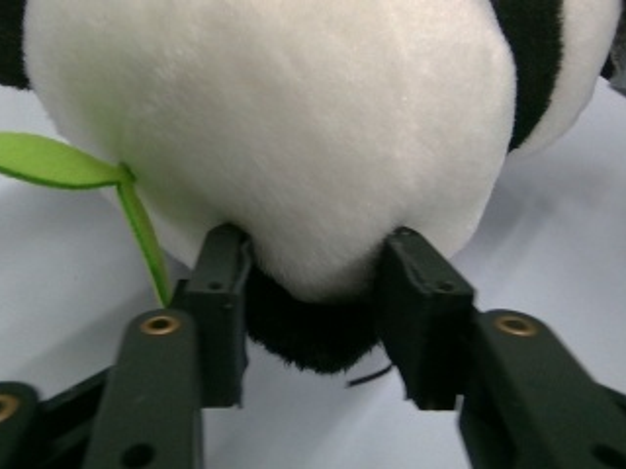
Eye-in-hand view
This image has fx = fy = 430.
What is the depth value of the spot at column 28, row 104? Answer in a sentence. I'd say 169 mm.
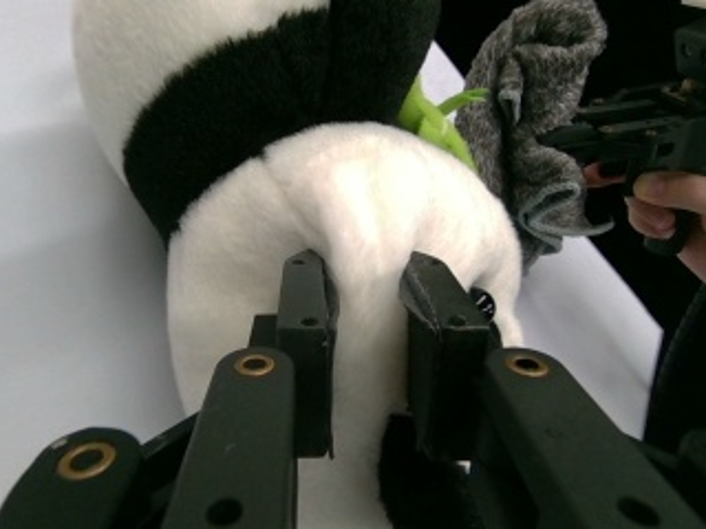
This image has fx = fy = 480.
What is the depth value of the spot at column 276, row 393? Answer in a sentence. I'd say 62 mm.
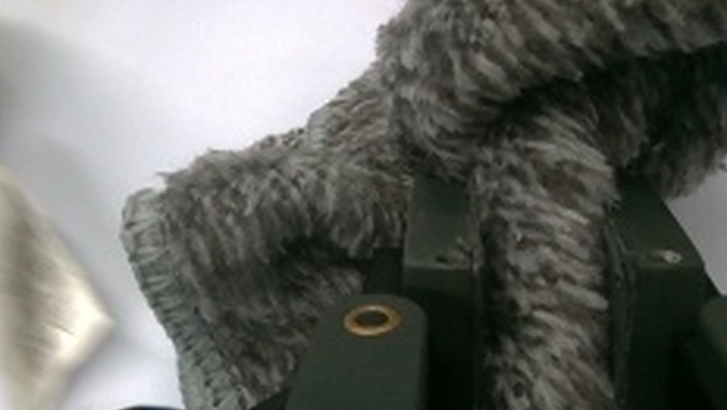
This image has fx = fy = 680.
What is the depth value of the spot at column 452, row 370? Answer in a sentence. I'd say 75 mm.
